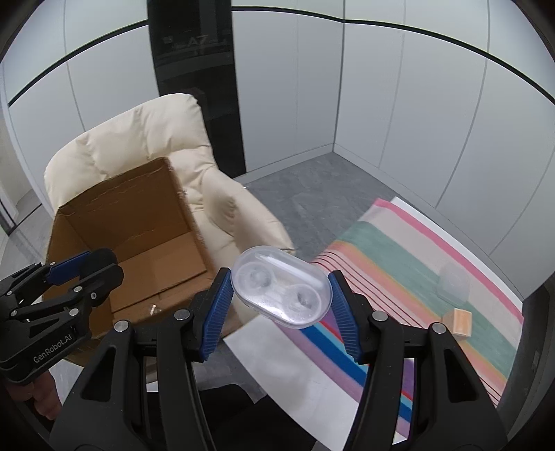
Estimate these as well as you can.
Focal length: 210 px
<question>Distance between the point at (188, 85) and the point at (334, 130) please
(in cm) Digits only.</question>
<answer>109.9</answer>
<question>Can you tell me whether the point at (191, 83) or the point at (152, 176) is closer to the camera?</question>
<answer>point at (152, 176)</answer>
<question>Which of the point at (150, 281) or the point at (188, 85) is the shorter distance from the camera?</question>
<answer>point at (150, 281)</answer>
<question>how far apart the point at (152, 176) and the point at (356, 261)
(in cm) Digits only.</question>
<answer>43.7</answer>
